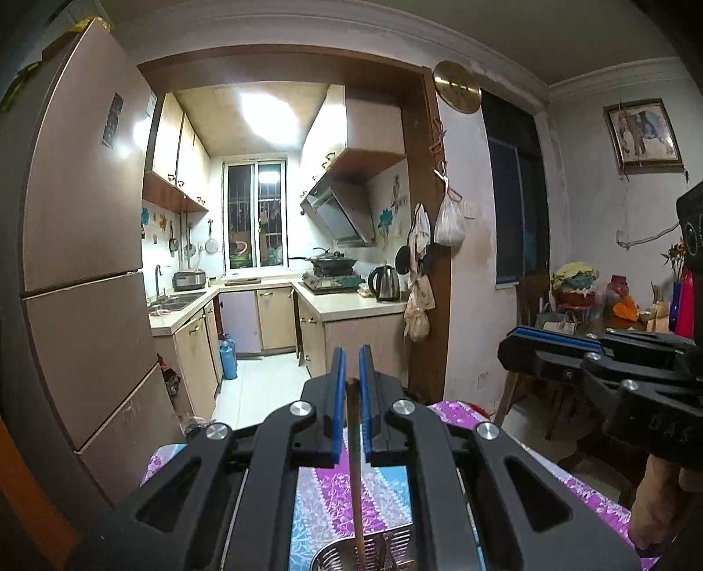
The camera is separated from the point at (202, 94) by 1.3 meters.
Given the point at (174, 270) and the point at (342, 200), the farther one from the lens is the point at (174, 270).
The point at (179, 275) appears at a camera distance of 2.4 meters.
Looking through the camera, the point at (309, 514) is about 0.3 meters away.
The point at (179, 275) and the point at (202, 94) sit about 1.8 meters from each other.
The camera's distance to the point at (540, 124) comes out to 1.5 meters.
